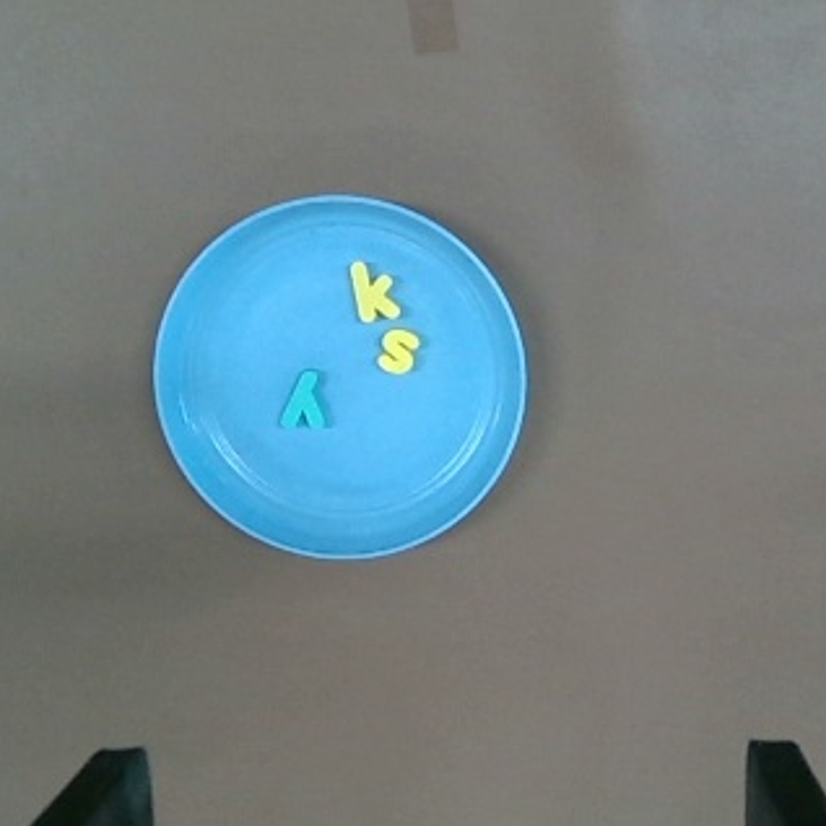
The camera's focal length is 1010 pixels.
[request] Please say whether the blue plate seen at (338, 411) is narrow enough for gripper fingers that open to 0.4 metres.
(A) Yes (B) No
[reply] (A) Yes
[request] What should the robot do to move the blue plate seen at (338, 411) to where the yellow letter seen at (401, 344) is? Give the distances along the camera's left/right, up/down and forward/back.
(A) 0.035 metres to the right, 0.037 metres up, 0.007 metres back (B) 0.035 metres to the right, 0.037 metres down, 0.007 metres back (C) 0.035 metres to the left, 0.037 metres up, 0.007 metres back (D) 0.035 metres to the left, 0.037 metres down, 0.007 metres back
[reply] (A) 0.035 metres to the right, 0.037 metres up, 0.007 metres back
